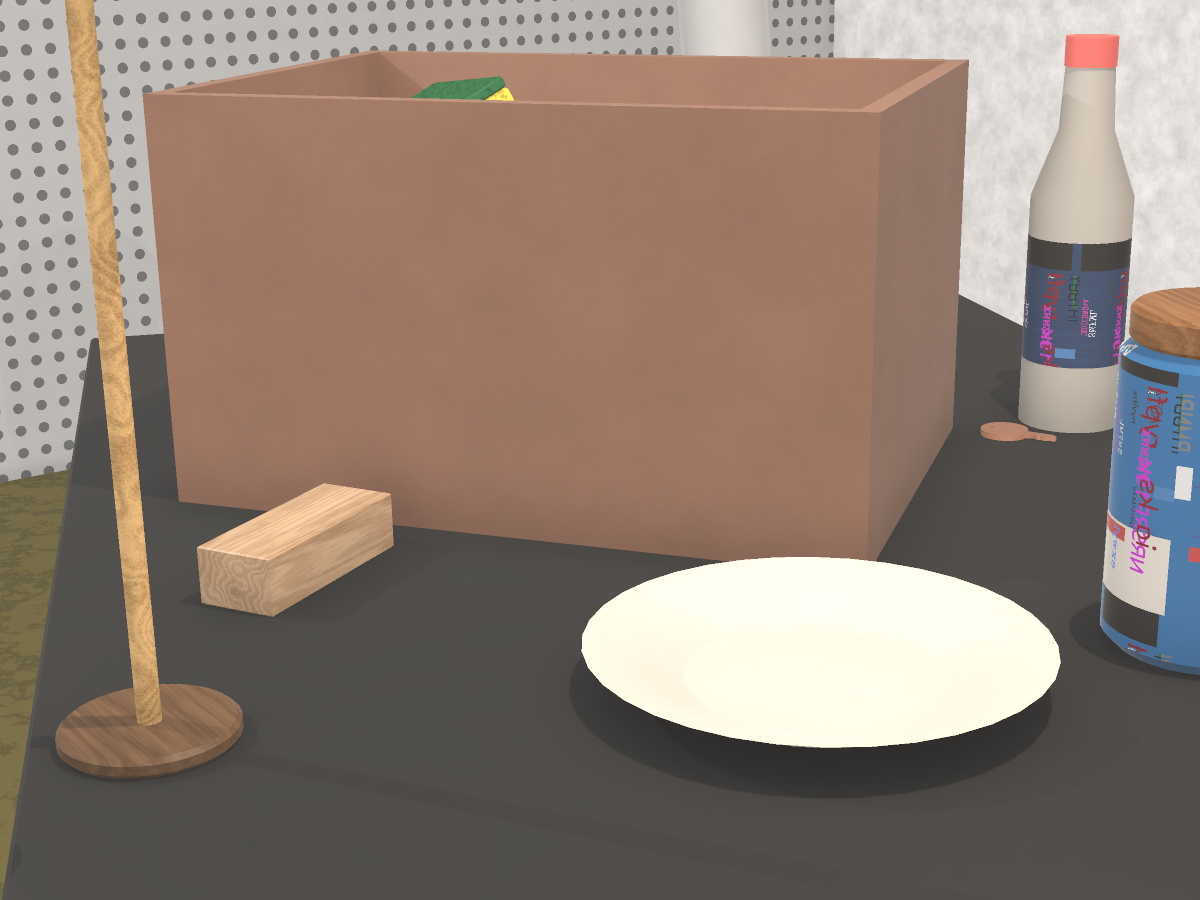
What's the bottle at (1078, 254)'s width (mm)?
approximately 58 mm
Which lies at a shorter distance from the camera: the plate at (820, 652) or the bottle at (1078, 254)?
the plate
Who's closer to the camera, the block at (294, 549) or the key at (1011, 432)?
the block
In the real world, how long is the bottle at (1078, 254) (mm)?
approximately 233 mm
